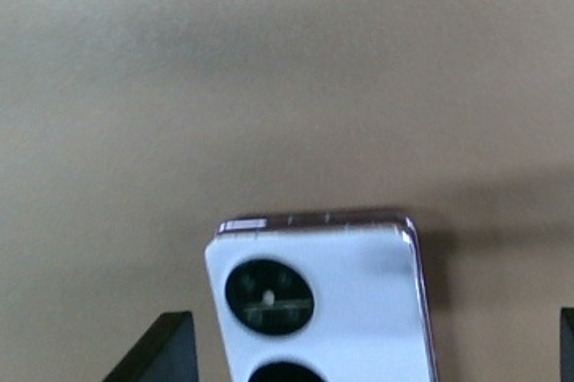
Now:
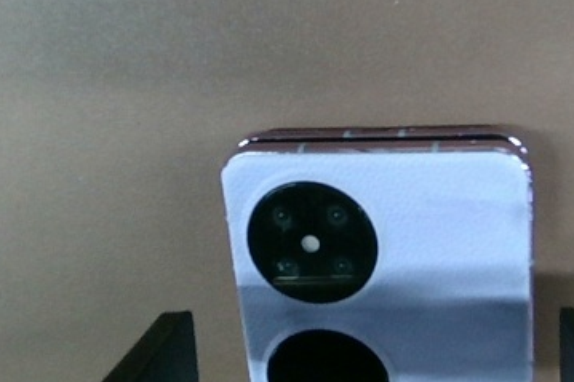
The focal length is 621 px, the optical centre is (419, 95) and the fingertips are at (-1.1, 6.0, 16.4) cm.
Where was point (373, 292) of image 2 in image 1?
[314, 332]
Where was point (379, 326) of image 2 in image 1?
[321, 356]
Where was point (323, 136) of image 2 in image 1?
[274, 222]
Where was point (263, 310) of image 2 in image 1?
[240, 347]
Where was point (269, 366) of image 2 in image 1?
out of view
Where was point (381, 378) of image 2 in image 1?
out of view
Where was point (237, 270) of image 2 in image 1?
[220, 320]
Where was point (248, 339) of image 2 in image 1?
[232, 367]
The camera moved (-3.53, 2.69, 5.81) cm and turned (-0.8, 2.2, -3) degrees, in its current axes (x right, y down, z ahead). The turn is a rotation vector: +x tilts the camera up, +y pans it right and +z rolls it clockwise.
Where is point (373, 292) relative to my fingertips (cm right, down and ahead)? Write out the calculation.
In image 1: (314, 332)
Lens distortion: small
Without the rotation = (314, 332) rotated by (0.8, -2.2, 3) degrees = (278, 317)
Disparity in x = 278 − 373 = -95 px
Pixels from centre = 278 − 419 = -141 px
Depth = (focal length × move right − pixels from centre × move ahead) / disparity = (621 × (-3.53) − (-141) × 5.81) / (-95) = (-2192.13 − (-819.21)) / (-95) = -1372.92 / (-95) = 14.5 cm
Right of the camera = (x − centre x) × depth / focal length = (373 − 419) × 14.5 / 621 = -1.1 cm
Down from the camera = (y − centre y) × depth / focal length = (292 − 95) × 14.5 / 621 = 4.6 cm
Offset = (right, down, depth) − fingertips = (-1.1, 4.6, 14.5) − (-1.1, 6.0, 16.4) = (0.0, -1.4, -1.9) cm
Between the fingers? maybe
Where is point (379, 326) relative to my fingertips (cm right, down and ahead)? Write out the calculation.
In image 1: (321, 356)
Lens distortion: small
Without the rotation = (321, 356) rotated by (0.8, -2.2, 3) degrees = (284, 342)
Disparity in x = 284 − 379 = -95 px
Pixels from centre = 284 − 419 = -135 px
Depth = (focal length × move right − pixels from centre × move ahead) / disparity = (621 × (-3.53) − (-135) × 5.81) / (-95) = (-2192.13 − (-784.35)) / (-95) = -1407.78 / (-95) = 14.8 cm
Right of the camera = (x − centre x) × depth / focal length = (379 − 419) × 14.8 / 621 = -1.0 cm
Down from the camera = (y − centre y) × depth / focal length = (326 − 95) × 14.8 / 621 = 5.5 cm
Offset = (right, down, depth) − fingertips = (-1.0, 5.5, 14.8) − (-1.1, 6.0, 16.4) = (0.1, -0.5, -1.6) cm
Between the fingers? yes
